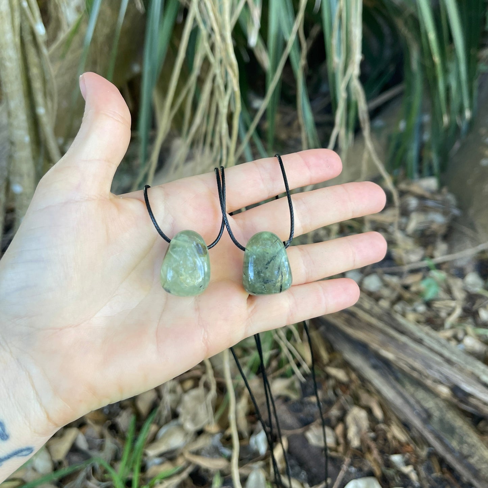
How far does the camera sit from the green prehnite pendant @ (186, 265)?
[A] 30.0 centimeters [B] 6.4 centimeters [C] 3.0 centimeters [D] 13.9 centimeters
A
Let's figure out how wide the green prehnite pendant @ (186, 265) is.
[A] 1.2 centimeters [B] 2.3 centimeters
B
